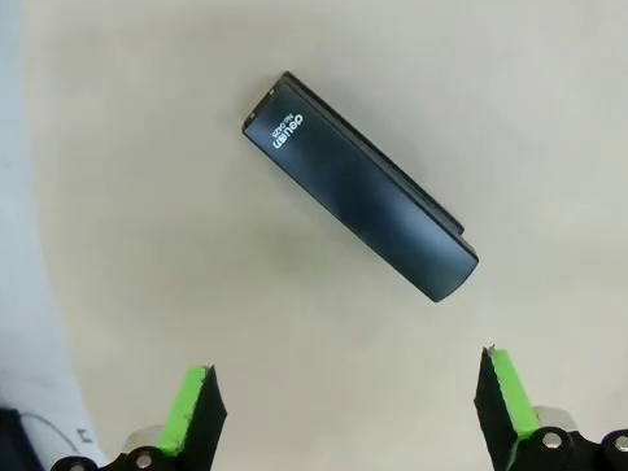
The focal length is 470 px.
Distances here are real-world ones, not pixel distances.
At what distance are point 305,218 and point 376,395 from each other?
0.416 ft

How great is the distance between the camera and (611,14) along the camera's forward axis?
19.6 cm

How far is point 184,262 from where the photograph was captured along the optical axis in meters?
0.245

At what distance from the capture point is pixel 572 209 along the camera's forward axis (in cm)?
23.8

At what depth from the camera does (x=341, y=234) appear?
241 millimetres

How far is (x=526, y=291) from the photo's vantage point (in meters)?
0.257

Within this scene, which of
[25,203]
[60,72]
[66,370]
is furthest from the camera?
[66,370]

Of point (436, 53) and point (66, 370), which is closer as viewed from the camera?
point (436, 53)

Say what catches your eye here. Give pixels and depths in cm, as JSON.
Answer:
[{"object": "small black stapler", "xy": [361, 187], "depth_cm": 18.6}, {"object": "beige tabletop", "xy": [544, 43], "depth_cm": 20.4}]

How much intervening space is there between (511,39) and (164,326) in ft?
0.801

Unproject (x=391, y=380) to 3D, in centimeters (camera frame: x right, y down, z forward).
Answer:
(4.8, 9.0, 27.9)

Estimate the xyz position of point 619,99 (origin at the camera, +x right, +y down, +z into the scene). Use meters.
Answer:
(0.168, -0.076, 0.214)

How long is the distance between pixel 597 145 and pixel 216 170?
0.206 meters

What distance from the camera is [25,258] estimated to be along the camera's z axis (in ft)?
3.944

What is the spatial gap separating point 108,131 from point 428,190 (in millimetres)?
165

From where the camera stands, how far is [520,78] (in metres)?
0.211

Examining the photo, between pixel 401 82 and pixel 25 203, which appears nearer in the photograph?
pixel 401 82

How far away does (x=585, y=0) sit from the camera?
194 millimetres
